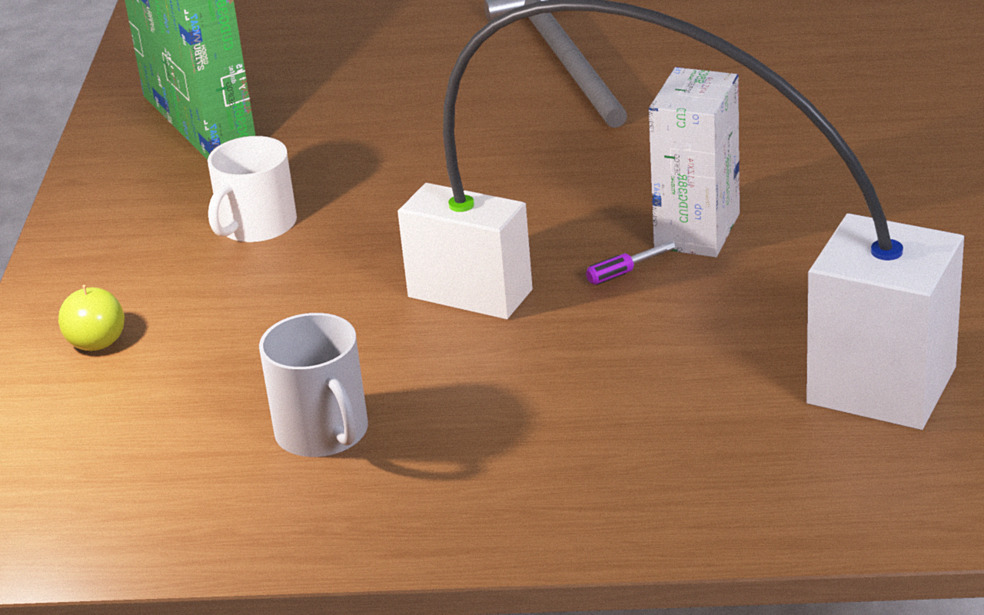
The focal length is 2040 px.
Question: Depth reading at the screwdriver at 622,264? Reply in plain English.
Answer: The depth of the screwdriver at 622,264 is 201 centimetres.

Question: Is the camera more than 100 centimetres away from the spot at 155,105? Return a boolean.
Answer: True

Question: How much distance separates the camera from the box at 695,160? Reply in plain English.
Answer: The camera sees the box at 695,160 at a depth of 198 centimetres.

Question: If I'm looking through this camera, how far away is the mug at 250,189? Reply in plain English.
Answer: The estimated depth of the mug at 250,189 from the camera is 210 centimetres.

